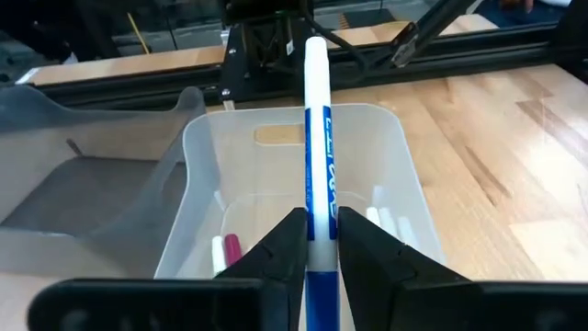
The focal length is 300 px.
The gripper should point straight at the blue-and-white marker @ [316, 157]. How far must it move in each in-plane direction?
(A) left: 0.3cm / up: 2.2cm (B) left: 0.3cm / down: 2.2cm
A

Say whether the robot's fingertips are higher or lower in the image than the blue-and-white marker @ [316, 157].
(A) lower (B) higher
A

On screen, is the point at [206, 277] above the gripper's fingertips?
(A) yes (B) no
B

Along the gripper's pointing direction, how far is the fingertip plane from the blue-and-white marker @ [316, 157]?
0.8cm

